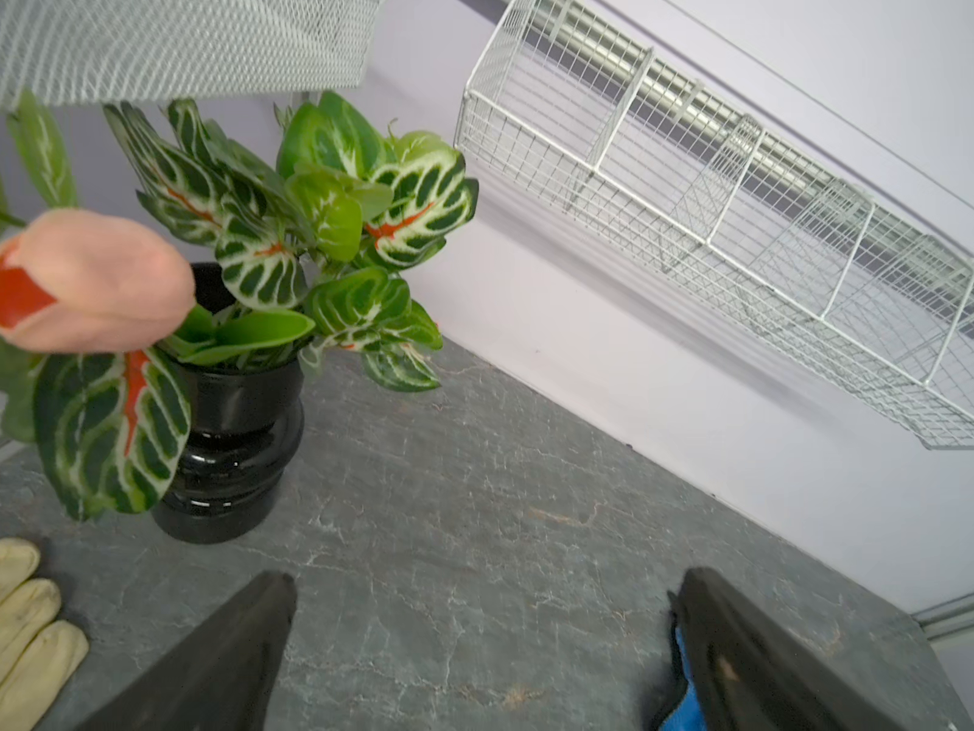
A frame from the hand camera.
To line the gripper up with the black pot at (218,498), it needs to move 171 millimetres to the left.
Along the gripper's pointing direction, the black pot lies ahead of the fingertips by 143 millimetres.
